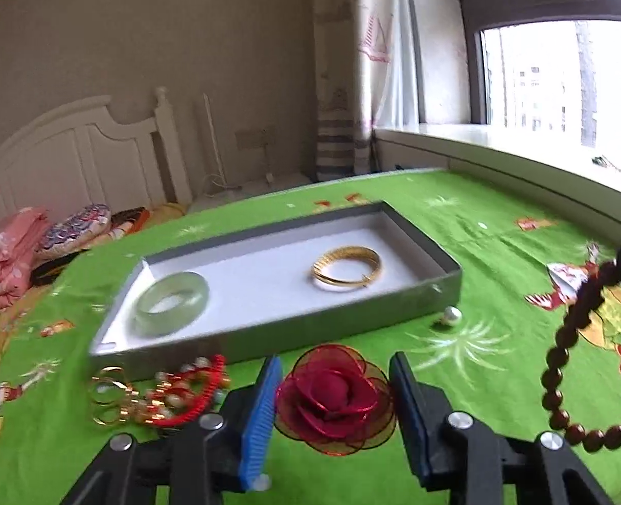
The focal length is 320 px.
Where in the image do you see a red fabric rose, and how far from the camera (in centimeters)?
[337,400], 9.3 centimeters

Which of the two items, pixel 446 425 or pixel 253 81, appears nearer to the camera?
pixel 446 425

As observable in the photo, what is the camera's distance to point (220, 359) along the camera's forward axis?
0.190 m

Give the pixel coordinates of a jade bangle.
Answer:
(159,323)

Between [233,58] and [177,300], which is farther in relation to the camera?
[233,58]

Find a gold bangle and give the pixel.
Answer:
(337, 280)

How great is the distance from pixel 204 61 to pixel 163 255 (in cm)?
125.7

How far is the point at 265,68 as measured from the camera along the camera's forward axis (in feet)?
4.126

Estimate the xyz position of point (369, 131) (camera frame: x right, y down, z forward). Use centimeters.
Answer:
(18.5, -39.8, 96.1)

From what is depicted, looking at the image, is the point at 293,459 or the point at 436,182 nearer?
the point at 293,459

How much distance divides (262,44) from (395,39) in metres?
0.664

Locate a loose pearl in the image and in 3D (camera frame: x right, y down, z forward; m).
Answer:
(451,314), at (0.100, 0.043, 0.204)

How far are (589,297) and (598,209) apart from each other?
33.3cm

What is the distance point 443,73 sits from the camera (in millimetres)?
936

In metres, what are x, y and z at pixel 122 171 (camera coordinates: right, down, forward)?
(-0.900, -0.403, 1.284)

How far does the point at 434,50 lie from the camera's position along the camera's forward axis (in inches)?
35.25

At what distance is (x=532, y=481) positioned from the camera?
43mm

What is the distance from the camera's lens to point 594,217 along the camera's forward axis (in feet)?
0.949

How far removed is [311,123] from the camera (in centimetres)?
141.3

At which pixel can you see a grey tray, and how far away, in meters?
(337, 326), 0.210 meters

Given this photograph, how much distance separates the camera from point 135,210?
1.239 metres

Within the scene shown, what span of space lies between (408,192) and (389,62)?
2.146 feet
